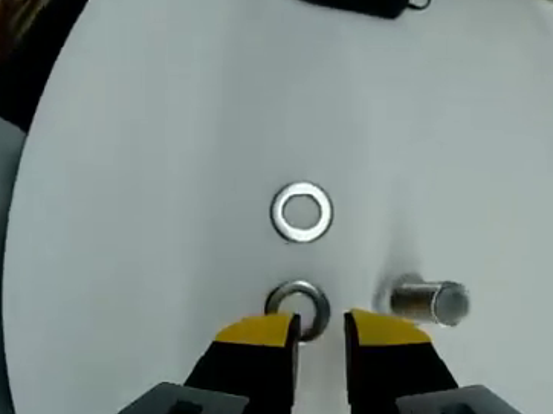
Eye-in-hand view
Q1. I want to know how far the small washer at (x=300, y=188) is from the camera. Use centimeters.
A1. That's 19.4 cm.

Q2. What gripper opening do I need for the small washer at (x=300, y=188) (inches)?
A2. Around 1.4 in across.

